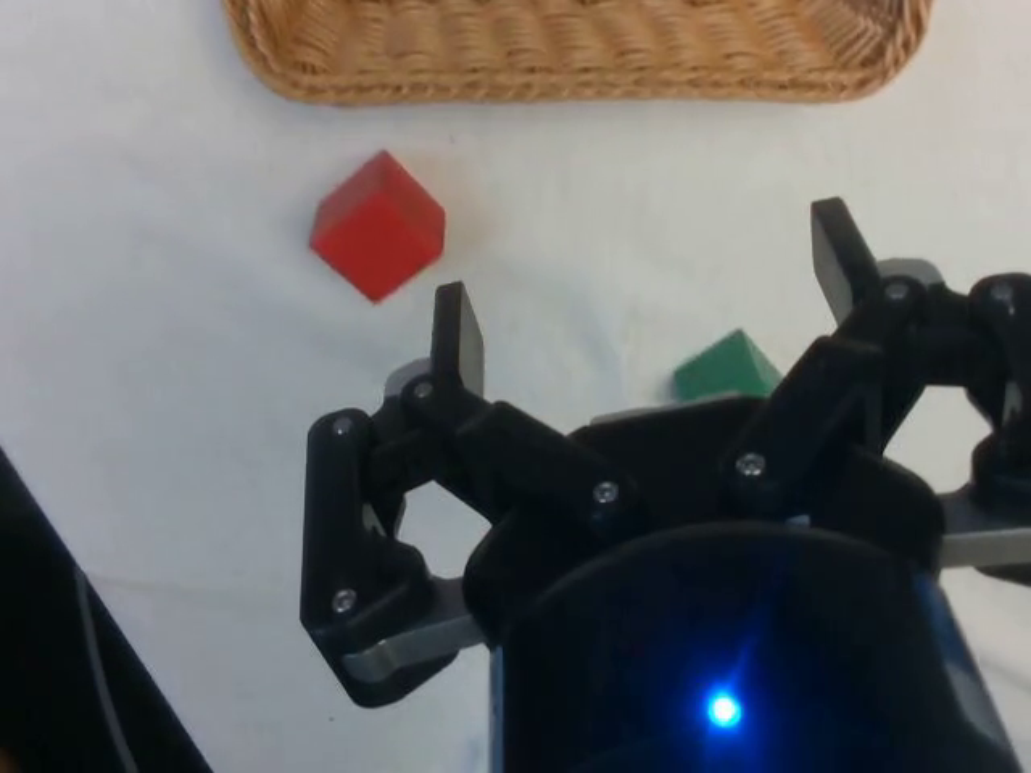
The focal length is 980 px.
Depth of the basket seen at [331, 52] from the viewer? 43.6 centimetres, roughly.
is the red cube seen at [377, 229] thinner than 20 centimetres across Yes.
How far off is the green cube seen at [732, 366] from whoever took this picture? Looks like 57.2 centimetres.
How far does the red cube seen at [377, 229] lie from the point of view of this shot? It's 48.9 centimetres away.
